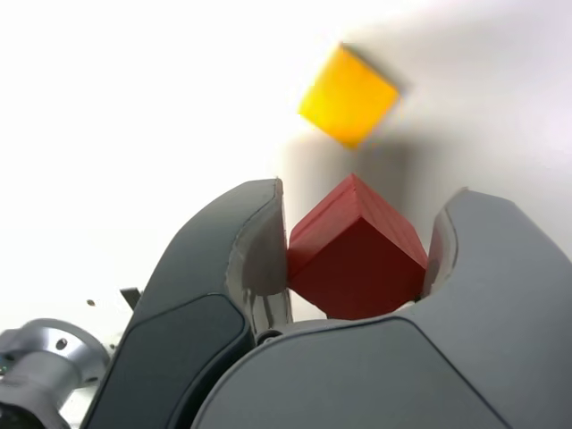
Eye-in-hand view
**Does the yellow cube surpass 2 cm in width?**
Yes

